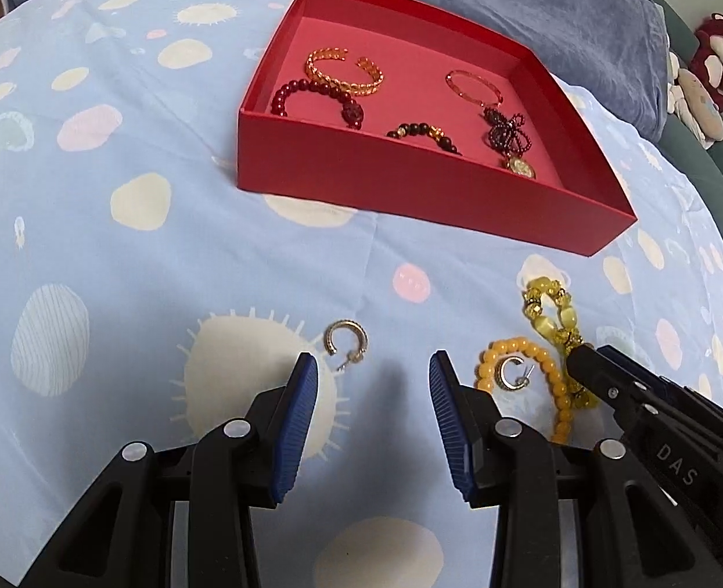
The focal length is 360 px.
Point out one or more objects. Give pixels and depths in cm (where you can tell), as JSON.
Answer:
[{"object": "pale blue planet-print cloth", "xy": [81, 215], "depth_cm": 13.2}, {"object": "small gold hoop earring", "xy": [346, 347]}, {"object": "dark red bead bracelet", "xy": [313, 99]}, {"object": "gold pendant", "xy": [519, 168]}, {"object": "gold chain-link cuff", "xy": [341, 70]}, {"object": "thin gold bangle", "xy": [473, 88]}]

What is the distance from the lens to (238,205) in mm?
161

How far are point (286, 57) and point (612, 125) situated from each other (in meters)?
0.472

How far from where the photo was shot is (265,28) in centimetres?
24.7

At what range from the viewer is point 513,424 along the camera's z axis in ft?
0.254

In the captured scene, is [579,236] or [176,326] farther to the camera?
[579,236]

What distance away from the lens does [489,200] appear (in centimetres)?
17.1

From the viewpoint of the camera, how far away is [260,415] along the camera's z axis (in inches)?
3.51

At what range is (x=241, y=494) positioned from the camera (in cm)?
6.5

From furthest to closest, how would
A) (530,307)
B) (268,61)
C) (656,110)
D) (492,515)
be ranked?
(656,110)
(530,307)
(268,61)
(492,515)

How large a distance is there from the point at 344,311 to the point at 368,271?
24mm

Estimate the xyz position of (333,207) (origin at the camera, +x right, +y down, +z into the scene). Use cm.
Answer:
(-1.4, -4.4, 17.6)

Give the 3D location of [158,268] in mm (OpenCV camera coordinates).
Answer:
(-88, -9, 136)

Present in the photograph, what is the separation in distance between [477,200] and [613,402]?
0.403ft

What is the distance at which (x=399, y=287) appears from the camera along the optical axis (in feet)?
0.548

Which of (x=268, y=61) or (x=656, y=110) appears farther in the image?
(x=656, y=110)

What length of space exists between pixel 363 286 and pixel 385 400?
0.171 feet

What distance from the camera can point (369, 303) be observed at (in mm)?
159
